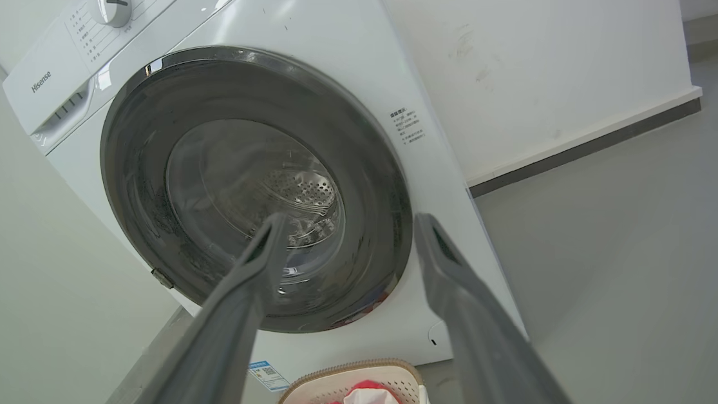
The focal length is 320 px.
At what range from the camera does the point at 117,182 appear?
1.554ft

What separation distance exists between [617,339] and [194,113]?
0.772 m

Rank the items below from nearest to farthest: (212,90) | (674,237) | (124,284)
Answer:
(212,90) → (674,237) → (124,284)

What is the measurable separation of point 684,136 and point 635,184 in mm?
229

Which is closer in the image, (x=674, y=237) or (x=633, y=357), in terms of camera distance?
(x=633, y=357)

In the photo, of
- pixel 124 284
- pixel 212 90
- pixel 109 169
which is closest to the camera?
pixel 212 90

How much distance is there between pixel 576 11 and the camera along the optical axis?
83.2cm

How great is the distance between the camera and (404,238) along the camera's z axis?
44.3cm

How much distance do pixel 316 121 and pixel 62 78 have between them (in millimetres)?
393

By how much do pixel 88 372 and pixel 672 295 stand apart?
5.300ft

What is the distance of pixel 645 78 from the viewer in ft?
2.914

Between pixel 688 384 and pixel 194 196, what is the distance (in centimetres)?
83.1

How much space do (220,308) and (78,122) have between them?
57.9 cm

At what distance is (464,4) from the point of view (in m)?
0.853

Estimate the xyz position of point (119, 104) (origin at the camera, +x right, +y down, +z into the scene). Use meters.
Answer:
(-0.320, -0.131, 0.405)

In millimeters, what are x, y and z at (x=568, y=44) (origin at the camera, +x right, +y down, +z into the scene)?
(569, -428, 872)

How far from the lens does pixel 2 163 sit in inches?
37.12

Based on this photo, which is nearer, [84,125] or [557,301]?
[84,125]

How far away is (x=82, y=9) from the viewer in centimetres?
39.4

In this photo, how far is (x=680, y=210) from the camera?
691mm

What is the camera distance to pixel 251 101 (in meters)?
0.392

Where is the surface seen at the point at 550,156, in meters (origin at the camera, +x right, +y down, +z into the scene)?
(0.596, -0.144, 1.013)

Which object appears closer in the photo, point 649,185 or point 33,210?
point 649,185
